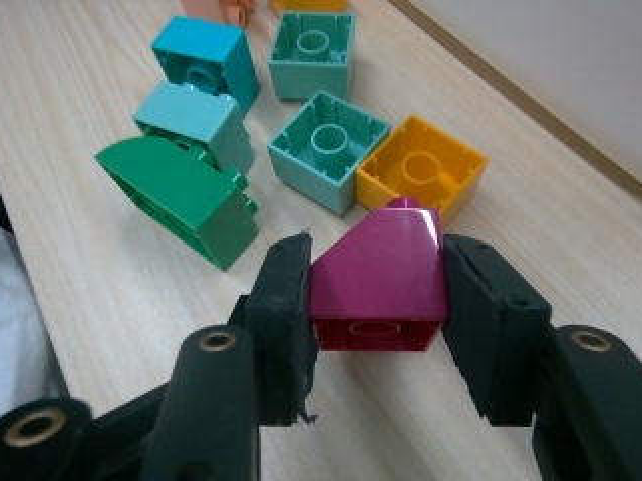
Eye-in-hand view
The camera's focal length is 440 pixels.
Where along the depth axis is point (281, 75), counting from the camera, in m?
About 0.175 m from the camera.
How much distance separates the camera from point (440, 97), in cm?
I'd estimate 18.5 cm.
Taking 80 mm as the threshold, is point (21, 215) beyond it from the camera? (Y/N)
Y
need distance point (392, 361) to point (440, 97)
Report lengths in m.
0.115 m or so.
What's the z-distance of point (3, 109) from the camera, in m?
Roughly 0.203 m from the viewpoint.
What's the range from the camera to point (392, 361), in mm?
Maybe 136 mm.
